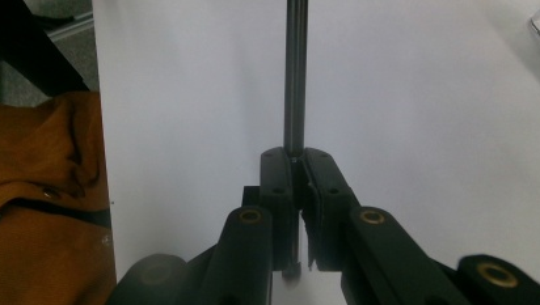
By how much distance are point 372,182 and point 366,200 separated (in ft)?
0.041

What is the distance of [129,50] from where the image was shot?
23.9 centimetres

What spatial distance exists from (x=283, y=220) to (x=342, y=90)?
0.150m

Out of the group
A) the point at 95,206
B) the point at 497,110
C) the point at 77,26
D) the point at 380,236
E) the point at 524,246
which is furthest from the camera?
the point at 77,26

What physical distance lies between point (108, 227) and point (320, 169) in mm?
252

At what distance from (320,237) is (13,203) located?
0.256 metres

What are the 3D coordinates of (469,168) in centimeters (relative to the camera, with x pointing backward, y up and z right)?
(-17.7, -1.0, 12.4)

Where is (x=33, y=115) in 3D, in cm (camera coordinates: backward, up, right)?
(-33.7, 4.4, -28.4)

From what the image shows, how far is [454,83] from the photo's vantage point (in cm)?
19.6

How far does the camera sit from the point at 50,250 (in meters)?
0.223

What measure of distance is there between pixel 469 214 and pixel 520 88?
0.313 feet

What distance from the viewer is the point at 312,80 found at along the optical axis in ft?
0.688

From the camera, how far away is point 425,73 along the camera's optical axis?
0.201 meters

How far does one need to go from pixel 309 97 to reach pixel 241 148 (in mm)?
61

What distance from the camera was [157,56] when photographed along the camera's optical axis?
23.3cm

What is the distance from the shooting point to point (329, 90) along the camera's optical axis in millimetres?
205

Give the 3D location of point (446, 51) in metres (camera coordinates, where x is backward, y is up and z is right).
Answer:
(-0.204, 0.073, 0.127)

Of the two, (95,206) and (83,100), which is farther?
(83,100)

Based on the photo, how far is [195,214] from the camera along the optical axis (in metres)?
0.186

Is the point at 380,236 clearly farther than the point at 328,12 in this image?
No

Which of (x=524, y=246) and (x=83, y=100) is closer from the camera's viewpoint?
(x=524, y=246)

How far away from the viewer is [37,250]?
218 mm

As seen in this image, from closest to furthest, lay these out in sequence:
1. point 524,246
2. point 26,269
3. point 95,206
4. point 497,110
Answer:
point 524,246 < point 497,110 < point 26,269 < point 95,206
